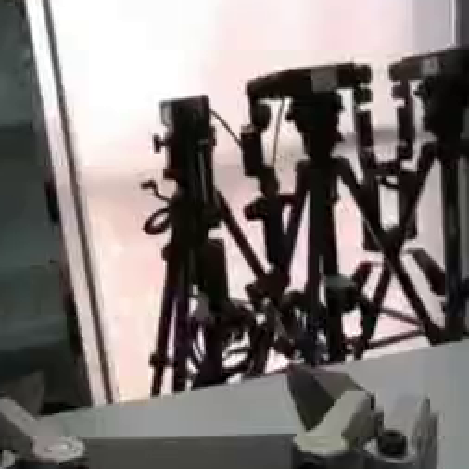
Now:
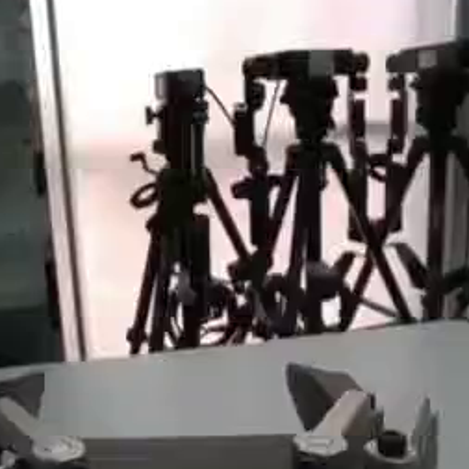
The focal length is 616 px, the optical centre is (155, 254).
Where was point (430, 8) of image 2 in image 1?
[429, 14]
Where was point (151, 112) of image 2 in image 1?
[158, 140]
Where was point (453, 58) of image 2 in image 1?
[455, 64]
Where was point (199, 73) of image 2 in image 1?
[203, 99]
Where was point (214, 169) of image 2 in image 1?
[225, 192]
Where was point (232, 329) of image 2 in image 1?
[254, 350]
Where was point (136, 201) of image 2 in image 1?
[149, 228]
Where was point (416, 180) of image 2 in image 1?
[428, 187]
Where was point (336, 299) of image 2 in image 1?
[356, 310]
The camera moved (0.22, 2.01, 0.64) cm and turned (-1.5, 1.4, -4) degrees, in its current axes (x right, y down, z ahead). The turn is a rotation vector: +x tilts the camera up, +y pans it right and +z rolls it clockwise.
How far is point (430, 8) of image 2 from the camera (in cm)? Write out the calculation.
In image 1: (429, 14)
Lens distortion: small
With the camera's turn undone = (429, 14) rotated by (1.5, -1.4, 4) degrees = (430, 17)
Disparity in y = 17 - 8 = 9 px, too small to triangulate
Depth by eye ~ 162.1 cm
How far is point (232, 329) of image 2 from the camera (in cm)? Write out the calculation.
In image 1: (254, 350)
Lens distortion: small
With the camera's turn undone = (254, 350) rotated by (1.5, -1.4, 4) degrees = (232, 339)
Disparity in y = 339 - 329 = 10 px
Pixels from centre = 339 - 254 = 85 px
Depth = (focal length * move down - pixels from centre * move ahead) / disparity = (616 * 2.01 - 85 * 0.64) / 10 = (1238.16 - 54.4) / 10 = 1183.76 / 10 = 118.4 cm
